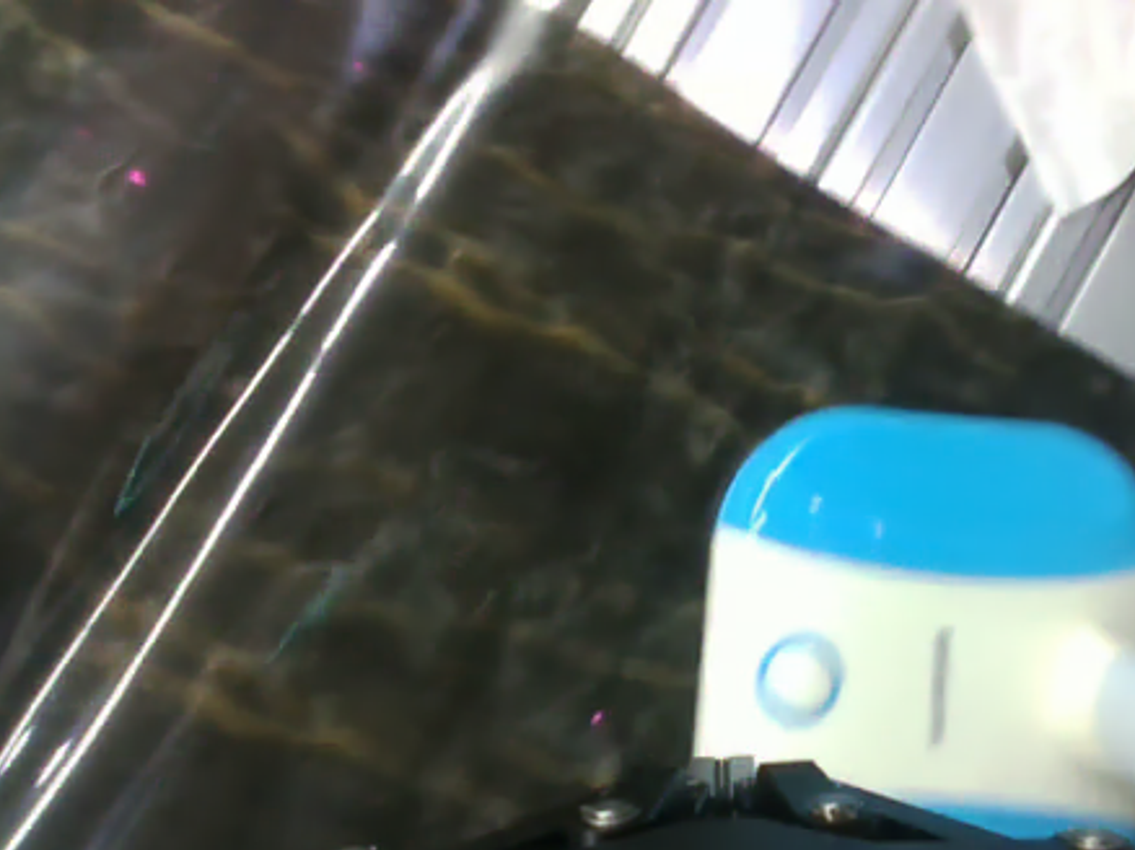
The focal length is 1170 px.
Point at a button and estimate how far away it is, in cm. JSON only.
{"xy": [802, 669], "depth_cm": 37.5}
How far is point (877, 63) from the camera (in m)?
0.414
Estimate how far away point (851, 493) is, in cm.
38.7
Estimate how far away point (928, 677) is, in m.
0.379
